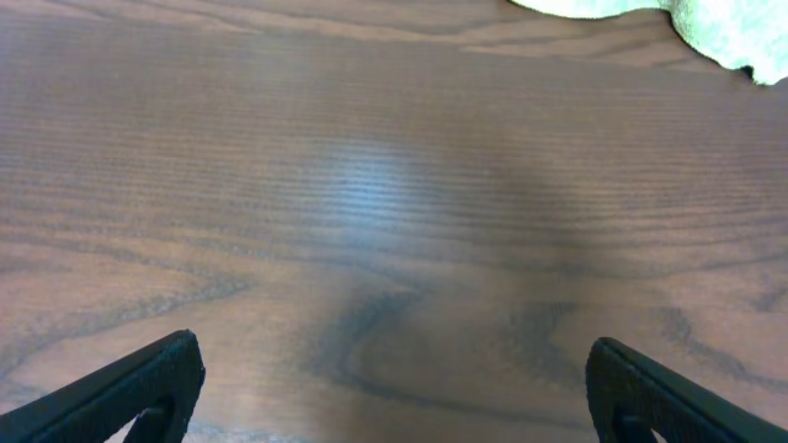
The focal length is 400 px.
| L/R of the cloth at pixel (734, 30) w.r.t. gripper | right |
| EE-frame vertical error the cloth at pixel (734, 30) (inches; use signs: + is down) | -3 |
| the cloth at pixel (734, 30) offset from the jaw tips along pointing direction (inches) | 10 |
